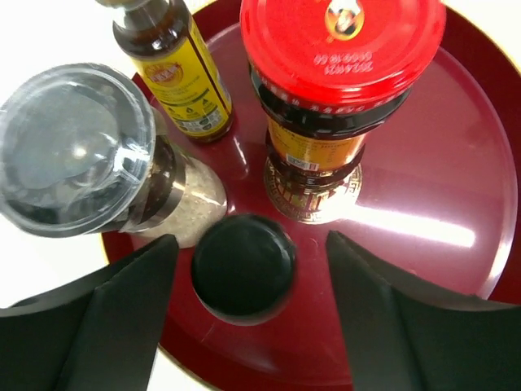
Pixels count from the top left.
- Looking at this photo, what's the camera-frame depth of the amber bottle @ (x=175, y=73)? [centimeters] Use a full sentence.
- The amber bottle @ (x=175, y=73) appears at a camera distance of 15.6 cm.
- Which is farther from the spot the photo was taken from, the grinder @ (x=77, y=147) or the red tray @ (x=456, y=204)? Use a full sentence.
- Between the grinder @ (x=77, y=147) and the red tray @ (x=456, y=204), the one lying at greater depth is the red tray.
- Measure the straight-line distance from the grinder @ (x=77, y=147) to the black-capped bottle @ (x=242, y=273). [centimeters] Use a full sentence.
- The segment joining the grinder @ (x=77, y=147) and the black-capped bottle @ (x=242, y=273) has a length of 6.8 cm.
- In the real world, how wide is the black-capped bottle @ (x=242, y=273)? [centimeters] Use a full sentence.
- The black-capped bottle @ (x=242, y=273) measures 3.7 cm across.
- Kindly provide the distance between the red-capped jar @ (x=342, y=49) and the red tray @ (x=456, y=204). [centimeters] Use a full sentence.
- The red-capped jar @ (x=342, y=49) and the red tray @ (x=456, y=204) are 16.9 cm apart.
